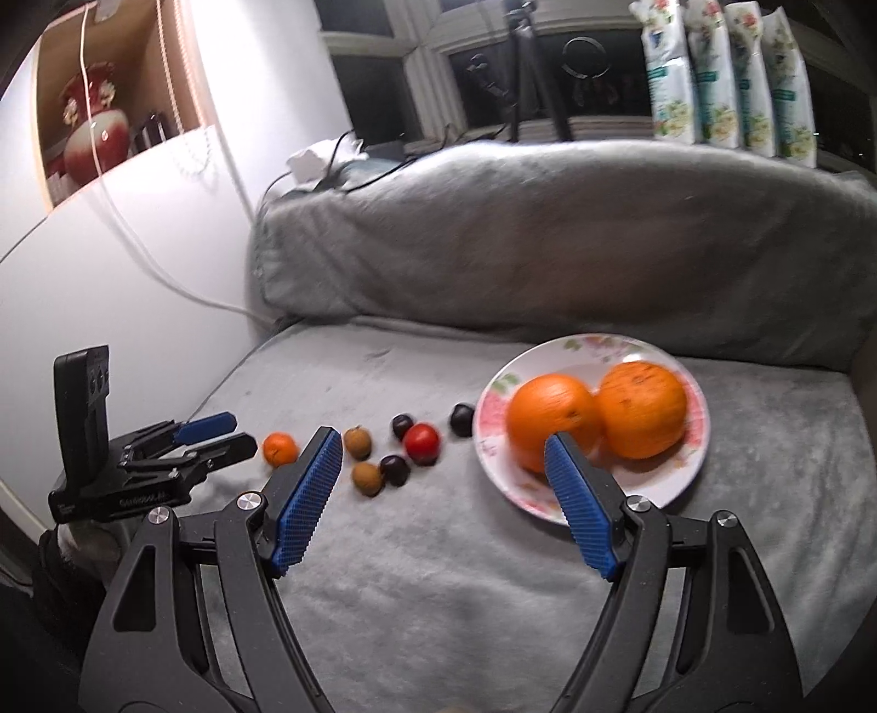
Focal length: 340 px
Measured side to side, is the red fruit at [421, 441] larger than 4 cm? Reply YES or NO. NO.
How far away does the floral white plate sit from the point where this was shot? Around 28.4 cm.
